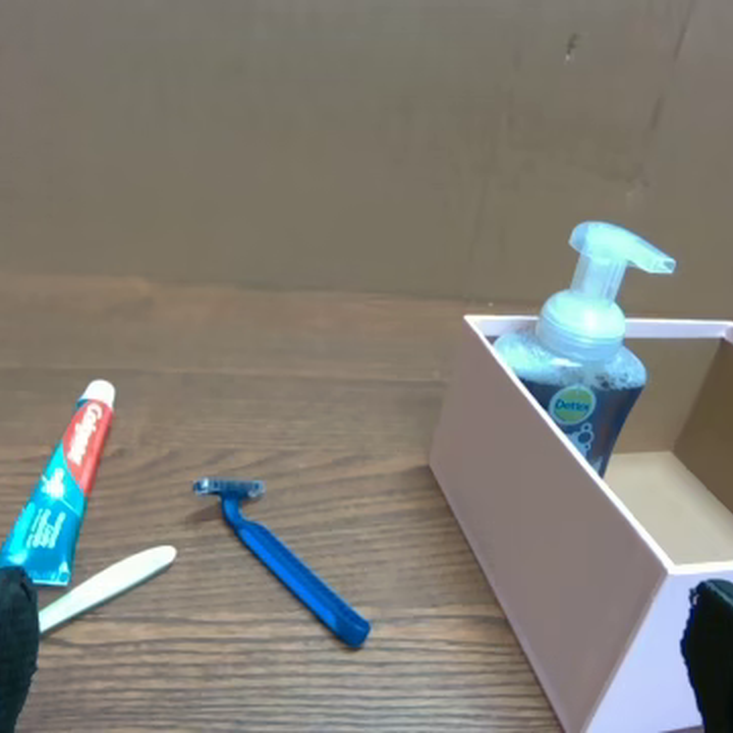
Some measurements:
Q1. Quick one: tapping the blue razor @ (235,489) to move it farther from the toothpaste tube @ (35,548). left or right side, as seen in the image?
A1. left

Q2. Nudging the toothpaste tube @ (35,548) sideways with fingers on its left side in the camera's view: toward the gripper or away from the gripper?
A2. toward the gripper

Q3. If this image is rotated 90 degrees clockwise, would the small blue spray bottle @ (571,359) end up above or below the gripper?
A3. below

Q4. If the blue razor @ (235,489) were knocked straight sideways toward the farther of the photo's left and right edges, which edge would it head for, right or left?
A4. right

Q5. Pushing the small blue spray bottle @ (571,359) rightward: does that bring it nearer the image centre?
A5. no

